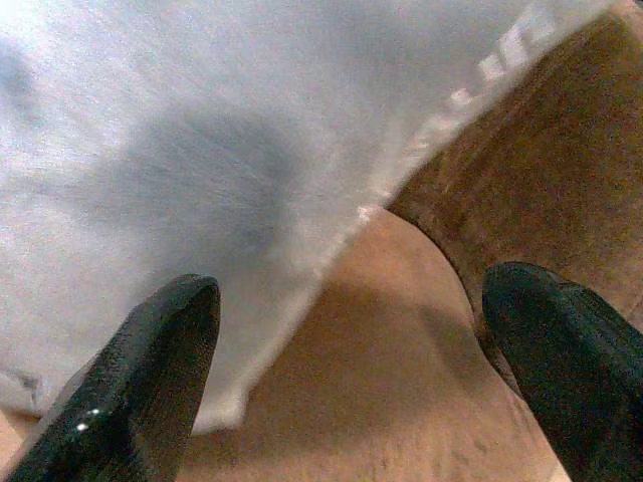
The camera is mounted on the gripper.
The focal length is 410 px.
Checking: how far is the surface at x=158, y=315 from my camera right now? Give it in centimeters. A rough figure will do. 8
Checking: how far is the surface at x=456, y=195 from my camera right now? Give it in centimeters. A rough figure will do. 58
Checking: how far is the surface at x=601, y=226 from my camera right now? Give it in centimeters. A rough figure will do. 40
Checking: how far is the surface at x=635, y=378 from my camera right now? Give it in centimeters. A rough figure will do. 6
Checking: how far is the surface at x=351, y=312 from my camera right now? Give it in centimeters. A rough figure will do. 50
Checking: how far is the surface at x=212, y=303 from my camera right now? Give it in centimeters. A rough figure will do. 10
